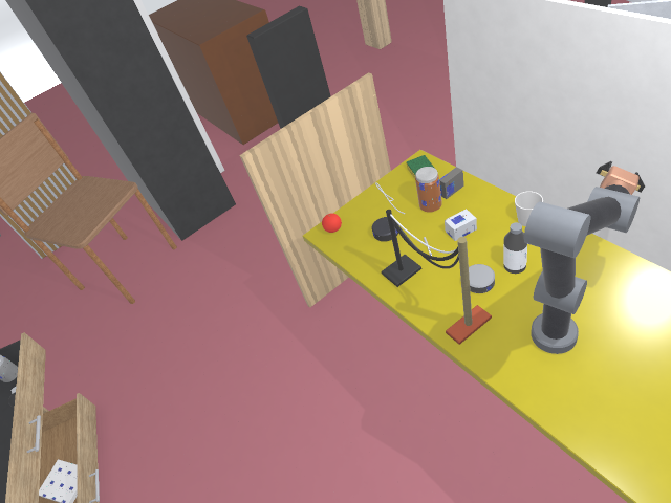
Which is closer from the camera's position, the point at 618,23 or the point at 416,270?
the point at 618,23

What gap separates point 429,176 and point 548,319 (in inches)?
23.31

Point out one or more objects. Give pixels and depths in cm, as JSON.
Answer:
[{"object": "box", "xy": [451, 182], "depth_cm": 168.7}, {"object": "can", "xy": [382, 230], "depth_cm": 164.3}, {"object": "cup", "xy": [526, 202], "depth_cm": 156.5}]

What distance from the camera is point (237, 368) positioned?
7.265 feet

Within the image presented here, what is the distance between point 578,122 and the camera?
152.9 cm

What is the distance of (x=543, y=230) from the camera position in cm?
91.6

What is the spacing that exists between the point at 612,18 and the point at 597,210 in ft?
1.900

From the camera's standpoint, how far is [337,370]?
209.5 cm

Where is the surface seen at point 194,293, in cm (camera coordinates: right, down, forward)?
(-70.7, 21.3, 257.6)

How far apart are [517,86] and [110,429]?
205.0cm

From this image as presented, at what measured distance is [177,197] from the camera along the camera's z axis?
2722 millimetres

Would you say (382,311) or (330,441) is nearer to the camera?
(330,441)

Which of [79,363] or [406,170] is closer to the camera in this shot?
[406,170]

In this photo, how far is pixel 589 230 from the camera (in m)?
0.977

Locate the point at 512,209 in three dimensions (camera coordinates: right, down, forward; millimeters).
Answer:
(558, -134, 1622)

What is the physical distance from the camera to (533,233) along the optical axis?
92.9cm

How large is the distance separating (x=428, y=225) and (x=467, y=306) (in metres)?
0.425

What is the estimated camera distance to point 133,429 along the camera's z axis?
2.130 meters
